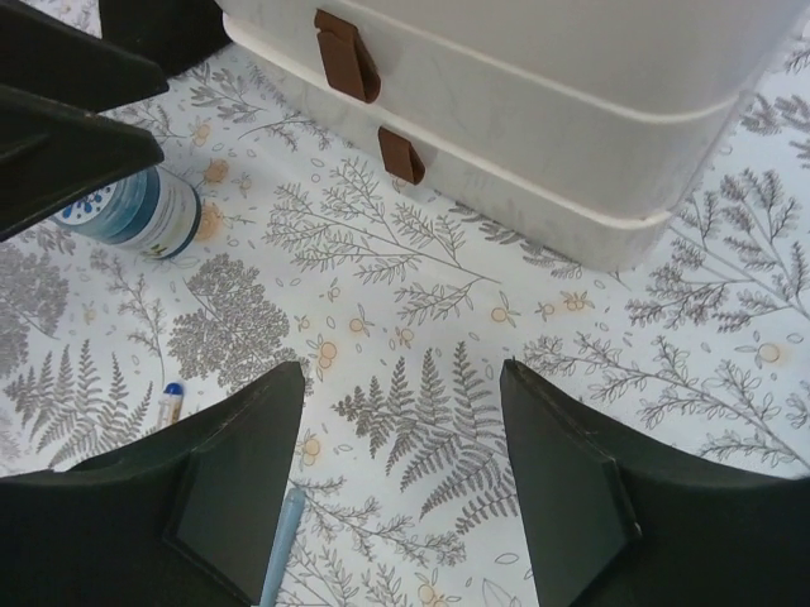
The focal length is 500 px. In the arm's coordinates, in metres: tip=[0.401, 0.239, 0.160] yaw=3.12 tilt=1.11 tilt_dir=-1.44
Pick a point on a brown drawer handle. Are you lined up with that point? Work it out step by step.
Brown drawer handle: pixel (349, 68)
Spot straight below the gripper: (477, 395)
Gap right in the picture ≈ -0.027 m
Gap up in the picture ≈ 0.122 m
Picture right, in the arm's axes = (cos(yaw), sin(yaw)) = (cos(3.12), sin(3.12)) = (-1.000, 0.022)
Picture up, in the arm's axes = (-sin(yaw), cos(yaw)) = (-0.022, -1.000)
Move = gap right * picture right + gap up * picture up = -0.027 * (-1.000, 0.022) + 0.122 * (-0.022, -1.000) = (0.024, -0.123) m
New position = tip + move = (0.401, 0.239) + (0.024, -0.123) = (0.425, 0.116) m
Length of the move = sqrt(0.024^2 + (-0.123)^2) = 0.125 m
Lined up (within 0.02 m)? 0.125 >= 0.02, so no
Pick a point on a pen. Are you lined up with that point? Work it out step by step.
Pen: pixel (291, 521)
Spot straight below the gripper: (477, 395)
Gap right in the picture ≈ -0.111 m
Gap up in the picture ≈ -0.073 m
Picture right, in the arm's axes = (cos(yaw), sin(yaw)) = (cos(3.12), sin(3.12)) = (-1.000, 0.022)
Picture up, in the arm's axes = (-sin(yaw), cos(yaw)) = (-0.022, -1.000)
Move = gap right * picture right + gap up * picture up = -0.111 * (-1.000, 0.022) + (-0.073) * (-0.022, -1.000) = (0.113, 0.071) m
New position = tip + move = (0.401, 0.239) + (0.113, 0.071) = (0.514, 0.310) m
Length of the move = sqrt(0.113^2 + 0.071^2) = 0.133 m
Lined up (within 0.02 m)? 0.133 >= 0.02, so no
